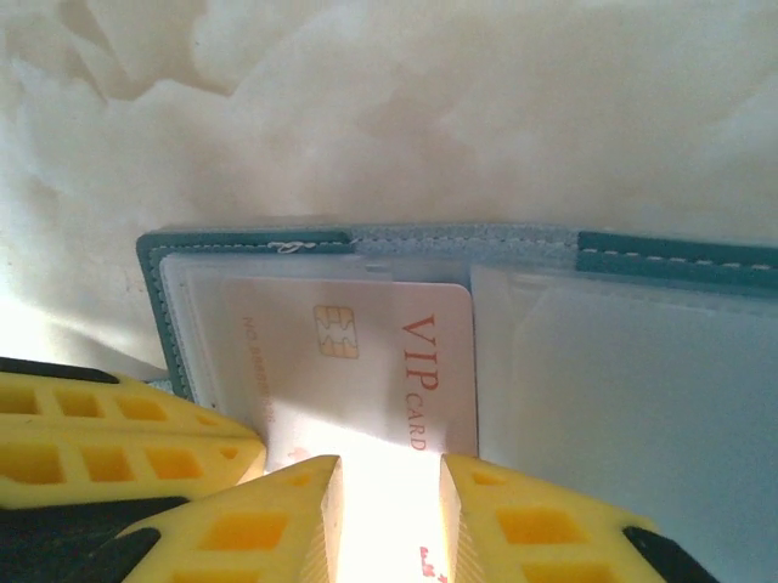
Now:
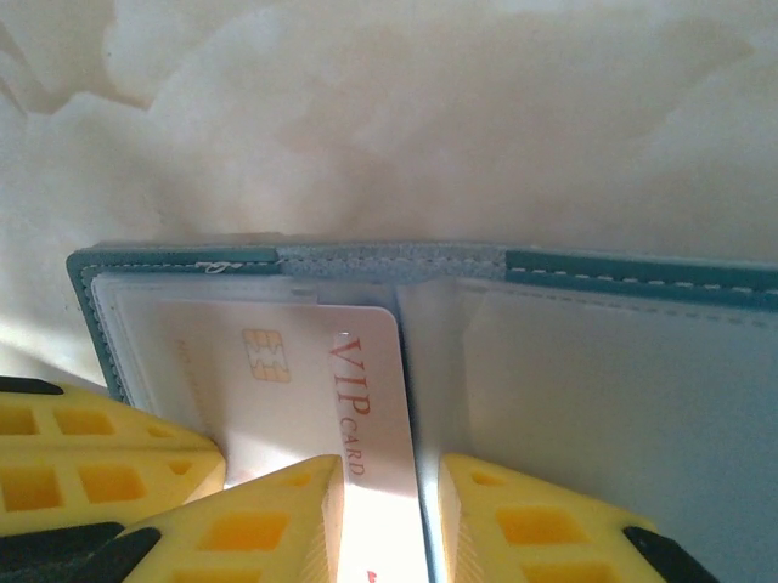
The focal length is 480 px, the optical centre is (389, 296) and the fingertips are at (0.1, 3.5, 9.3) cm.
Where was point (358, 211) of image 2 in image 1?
[434, 194]
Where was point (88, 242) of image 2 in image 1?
[157, 223]
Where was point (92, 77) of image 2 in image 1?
[178, 64]
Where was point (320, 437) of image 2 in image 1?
[384, 413]
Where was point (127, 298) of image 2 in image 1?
[196, 276]
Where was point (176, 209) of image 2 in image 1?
[250, 192]
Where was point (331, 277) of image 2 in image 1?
[405, 256]
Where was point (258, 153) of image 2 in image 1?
[337, 138]
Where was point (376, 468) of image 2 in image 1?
[437, 443]
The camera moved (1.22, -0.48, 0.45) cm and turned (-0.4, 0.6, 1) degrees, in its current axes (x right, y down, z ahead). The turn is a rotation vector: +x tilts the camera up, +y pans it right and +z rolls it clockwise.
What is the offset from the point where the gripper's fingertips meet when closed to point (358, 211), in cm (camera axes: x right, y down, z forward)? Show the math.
Same point in image 1: (434, 194)
Lens distortion: small
Corrected for the turn = (434, 194) rotated by (0.4, -0.6, -1) degrees = (427, 190)
Disparity in x = 427 − 358 = 69 px
Pixels from centre = 427 − 389 = 38 px
Depth = (focal length × move right − pixels from centre × move ahead) / disparity = (480 × 1.22 − 38 × 0.45) / 69 = (585.6 − 17.1) / 69 = 568.5 / 69 = 8.2 cm
Right of the camera = (x − centre x) × depth / focal length = (358 − 389) × 8.2 / 480 = -0.5 cm
Down from the camera = (y − centre y) × depth / focal length = (211 − 296) × 8.2 / 480 = -1.5 cm
Offset = (right, down, depth) − fingertips = (-0.5, -1.5, 8.2) − (0.1, 3.5, 9.3) = (-0.6, -5.0, -1.1) cm
Between the fingers? no
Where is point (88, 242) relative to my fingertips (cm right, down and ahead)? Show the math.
Same point in image 1: (157, 223)
Lens distortion: small
Corrected for the turn = (157, 223) rotated by (0.4, -0.6, -1) degrees = (149, 223)
Disparity in x = 149 − 88 = 61 px
Pixels from centre = 149 − 389 = -240 px
Depth = (focal length × move right − pixels from centre × move ahead) / disparity = (480 × 1.22 − (-240) × 0.45) / 61 = (585.6 − (-108)) / 61 = 693.6 / 61 = 11.4 cm
Right of the camera = (x − centre x) × depth / focal length = (88 − 389) × 11.4 / 480 = -7.1 cm
Down from the camera = (y − centre y) × depth / focal length = (242 − 296) × 11.4 / 480 = -1.3 cm
Offset = (right, down, depth) − fingertips = (-7.1, -1.3, 11.4) − (0.1, 3.5, 9.3) = (-7.2, -4.8, 2.1) cm
Between the fingers? no
